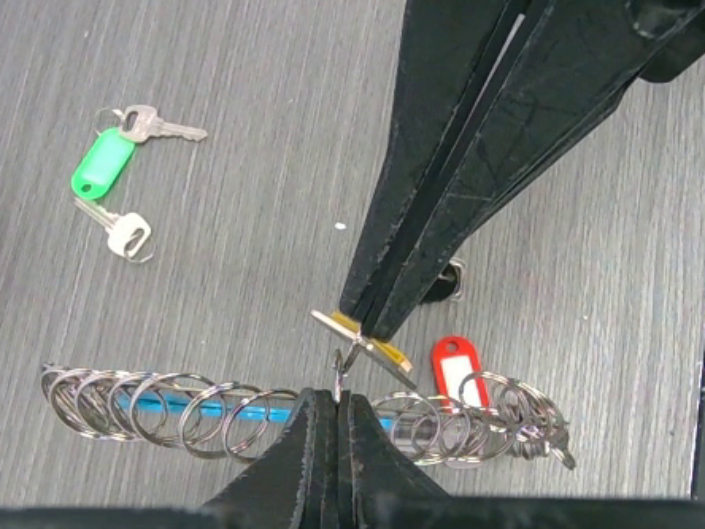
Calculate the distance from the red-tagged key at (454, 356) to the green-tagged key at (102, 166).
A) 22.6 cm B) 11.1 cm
A
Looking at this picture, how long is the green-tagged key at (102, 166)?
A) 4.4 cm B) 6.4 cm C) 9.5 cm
A
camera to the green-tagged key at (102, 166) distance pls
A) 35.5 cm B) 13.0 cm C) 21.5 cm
A
